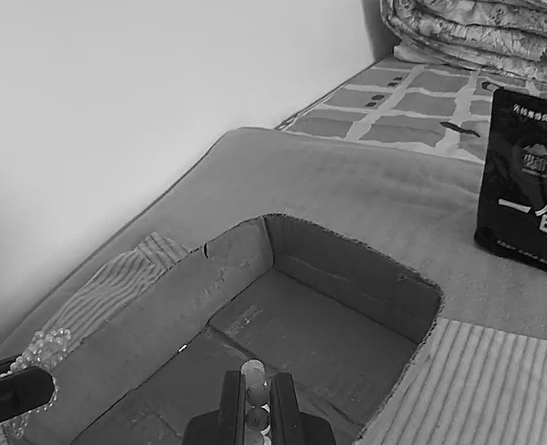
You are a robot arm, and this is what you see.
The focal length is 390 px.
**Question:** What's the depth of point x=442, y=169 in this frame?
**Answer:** 46.0 cm

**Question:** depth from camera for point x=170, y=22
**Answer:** 47.8 cm

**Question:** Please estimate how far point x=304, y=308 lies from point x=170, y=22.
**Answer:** 41.7 cm

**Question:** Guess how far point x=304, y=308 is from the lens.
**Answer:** 30.7 cm

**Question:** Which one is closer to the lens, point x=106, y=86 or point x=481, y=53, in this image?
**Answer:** Point x=106, y=86

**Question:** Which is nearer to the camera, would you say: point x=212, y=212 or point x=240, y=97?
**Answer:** Point x=212, y=212

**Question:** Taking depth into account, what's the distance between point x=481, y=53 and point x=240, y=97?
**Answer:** 68.8 cm

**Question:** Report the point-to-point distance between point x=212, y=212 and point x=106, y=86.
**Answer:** 20.4 cm

